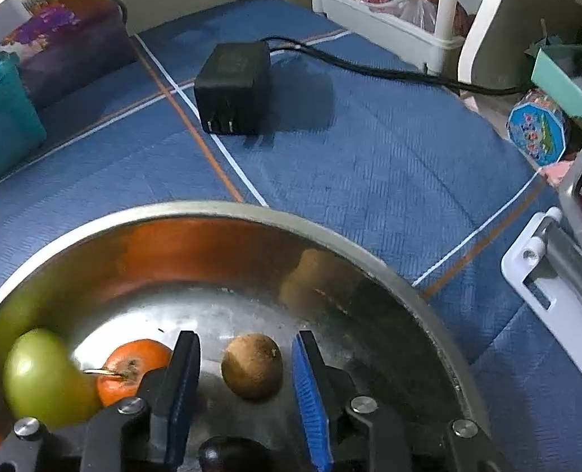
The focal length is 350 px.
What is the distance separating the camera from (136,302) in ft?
0.485

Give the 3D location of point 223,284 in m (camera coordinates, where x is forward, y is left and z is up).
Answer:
(0.151, 0.030, -0.022)

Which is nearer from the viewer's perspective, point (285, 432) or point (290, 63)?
point (285, 432)

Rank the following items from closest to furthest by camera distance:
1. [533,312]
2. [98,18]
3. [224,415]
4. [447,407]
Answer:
[447,407] < [224,415] < [533,312] < [98,18]

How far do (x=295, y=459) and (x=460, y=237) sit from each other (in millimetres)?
137

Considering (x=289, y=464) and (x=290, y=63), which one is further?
(x=290, y=63)

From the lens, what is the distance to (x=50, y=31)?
0.217 metres

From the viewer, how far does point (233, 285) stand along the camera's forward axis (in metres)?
0.150

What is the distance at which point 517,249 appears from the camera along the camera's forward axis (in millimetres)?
162

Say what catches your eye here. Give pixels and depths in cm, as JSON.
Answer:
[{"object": "bowl", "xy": [221, 215], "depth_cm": 13.9}, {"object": "small brown fruit", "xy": [251, 365], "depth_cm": 12.0}]

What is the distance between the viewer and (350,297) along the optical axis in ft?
0.436

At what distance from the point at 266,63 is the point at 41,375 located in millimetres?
217

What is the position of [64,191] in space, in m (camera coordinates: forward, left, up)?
(0.191, 0.148, 0.032)

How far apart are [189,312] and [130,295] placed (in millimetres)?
30

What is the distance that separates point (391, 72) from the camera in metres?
0.250

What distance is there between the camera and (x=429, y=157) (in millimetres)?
203

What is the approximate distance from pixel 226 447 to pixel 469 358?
0.368ft

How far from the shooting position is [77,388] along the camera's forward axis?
101 mm
